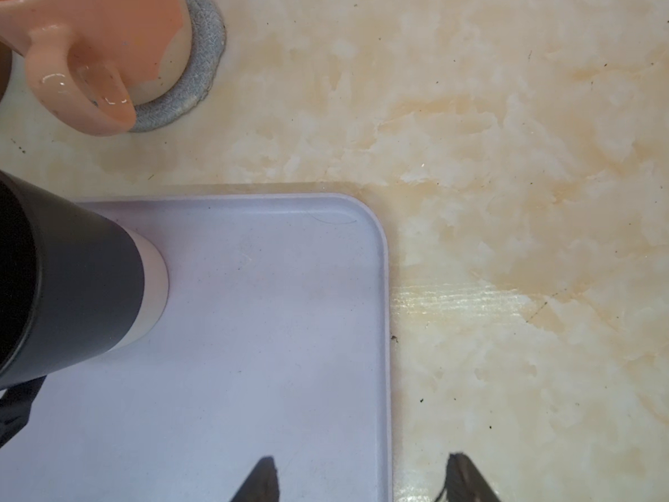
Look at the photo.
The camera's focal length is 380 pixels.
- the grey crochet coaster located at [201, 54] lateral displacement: left by 10.1 centimetres
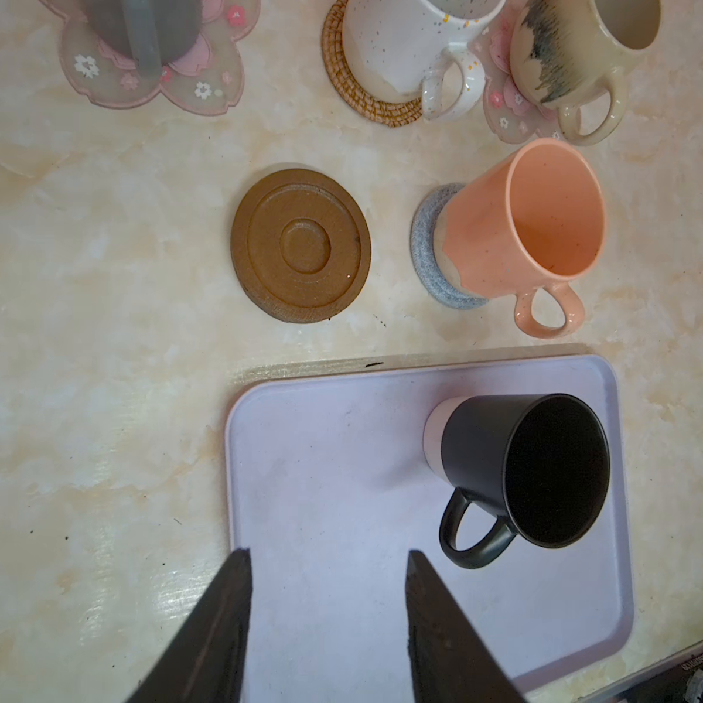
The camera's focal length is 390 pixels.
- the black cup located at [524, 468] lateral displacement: right by 15.4 centimetres
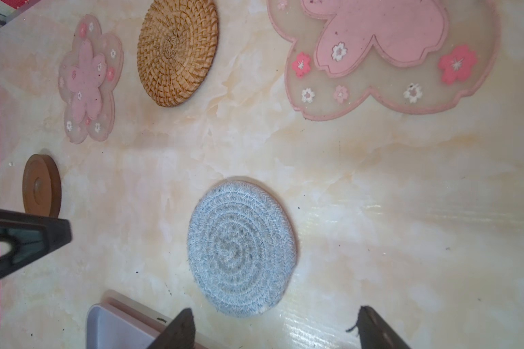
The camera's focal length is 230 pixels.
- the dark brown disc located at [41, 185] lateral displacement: left by 35.7 centimetres
